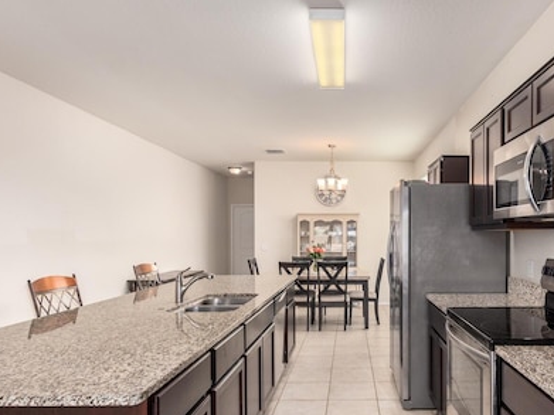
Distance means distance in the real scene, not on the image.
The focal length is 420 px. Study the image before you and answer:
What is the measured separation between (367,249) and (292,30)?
525 cm

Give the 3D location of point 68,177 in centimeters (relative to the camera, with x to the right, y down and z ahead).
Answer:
(-208, -28, 471)

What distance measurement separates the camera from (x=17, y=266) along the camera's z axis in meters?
3.98

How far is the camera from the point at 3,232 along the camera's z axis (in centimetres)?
386

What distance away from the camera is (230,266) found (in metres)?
10.1

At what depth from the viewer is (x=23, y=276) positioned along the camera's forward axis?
4024mm

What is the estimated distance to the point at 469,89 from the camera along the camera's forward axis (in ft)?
12.0

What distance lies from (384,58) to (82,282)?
387 cm

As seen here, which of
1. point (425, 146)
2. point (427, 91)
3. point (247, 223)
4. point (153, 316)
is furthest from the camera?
point (247, 223)

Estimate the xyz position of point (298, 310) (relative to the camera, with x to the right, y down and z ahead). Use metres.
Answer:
(0.38, 1.72, 6.84)

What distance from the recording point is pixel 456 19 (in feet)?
8.18

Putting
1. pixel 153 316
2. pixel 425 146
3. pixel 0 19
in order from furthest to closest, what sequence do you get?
pixel 425 146, pixel 0 19, pixel 153 316

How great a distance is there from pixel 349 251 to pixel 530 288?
4932 mm

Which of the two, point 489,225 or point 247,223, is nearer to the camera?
point 489,225

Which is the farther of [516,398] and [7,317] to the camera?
[7,317]

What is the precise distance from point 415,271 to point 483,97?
5.54 ft

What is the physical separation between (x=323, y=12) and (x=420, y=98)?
6.22ft

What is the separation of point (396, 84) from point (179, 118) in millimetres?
2583

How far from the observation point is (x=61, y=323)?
219cm

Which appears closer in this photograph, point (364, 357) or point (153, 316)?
point (153, 316)

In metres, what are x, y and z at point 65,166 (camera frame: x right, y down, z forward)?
(-2.09, -0.40, 4.68)

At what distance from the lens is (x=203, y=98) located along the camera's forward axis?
4286 millimetres

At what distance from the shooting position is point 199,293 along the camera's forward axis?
3.14 m
